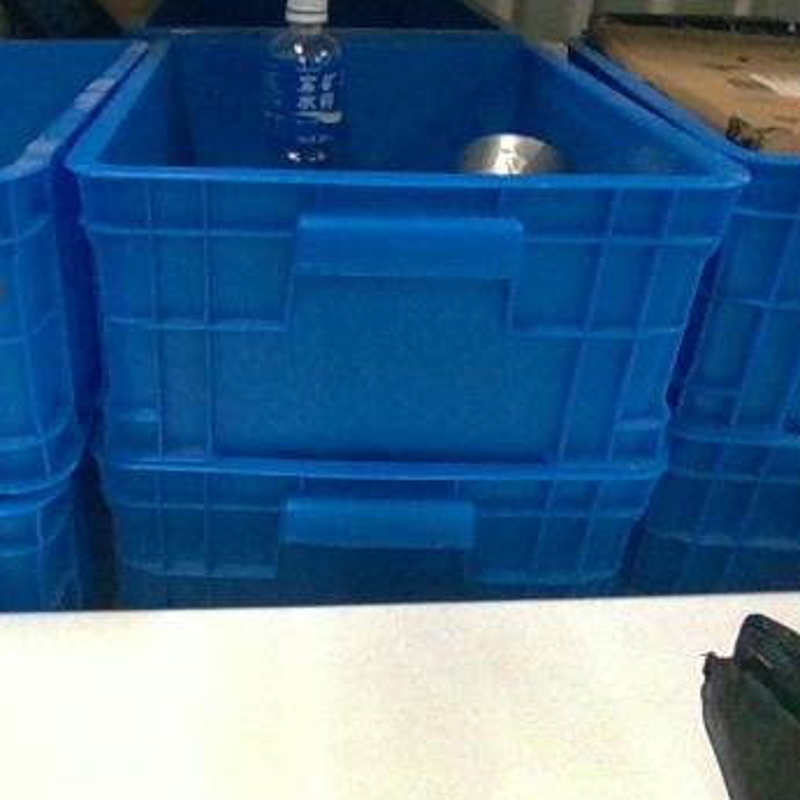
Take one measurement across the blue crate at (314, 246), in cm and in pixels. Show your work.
Physical size ≈ 29.2 cm
Endpoints: (92, 244), (711, 251)
Size in pixels = √((711 − 92)² + (251 − 244)²) = 619 px
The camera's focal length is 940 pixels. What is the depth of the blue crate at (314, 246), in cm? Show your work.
Depth = focal length × physical size ÷ size in pixels = 940 × 29.2 ÷ 619 = 44.3 cm
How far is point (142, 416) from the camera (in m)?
0.487
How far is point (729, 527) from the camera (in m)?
0.564
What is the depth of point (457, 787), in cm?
38.5
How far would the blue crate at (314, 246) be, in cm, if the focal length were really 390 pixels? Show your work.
Depth = focal length × physical size ÷ size in pixels = 390 × 29.2 ÷ 619 = 18.4 cm
